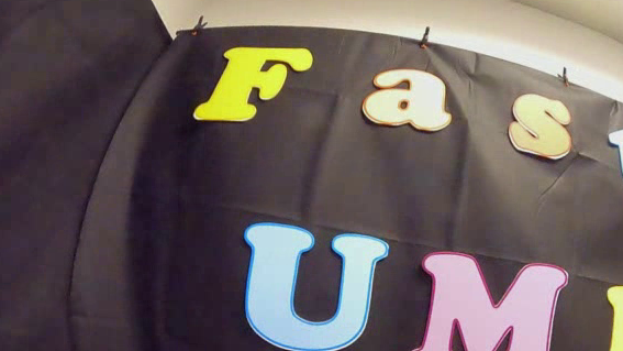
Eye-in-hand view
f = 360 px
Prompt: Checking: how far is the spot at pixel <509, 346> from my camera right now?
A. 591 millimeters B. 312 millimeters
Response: A.

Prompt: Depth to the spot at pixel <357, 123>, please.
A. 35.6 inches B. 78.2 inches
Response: A.

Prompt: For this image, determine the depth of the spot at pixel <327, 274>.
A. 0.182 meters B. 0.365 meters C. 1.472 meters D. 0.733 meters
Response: D.

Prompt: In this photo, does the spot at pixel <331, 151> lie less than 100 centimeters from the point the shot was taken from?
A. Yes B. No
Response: A.

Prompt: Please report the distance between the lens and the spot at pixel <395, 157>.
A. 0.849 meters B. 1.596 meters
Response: A.

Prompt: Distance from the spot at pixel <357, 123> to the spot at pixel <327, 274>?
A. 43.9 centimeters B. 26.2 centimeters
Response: A.

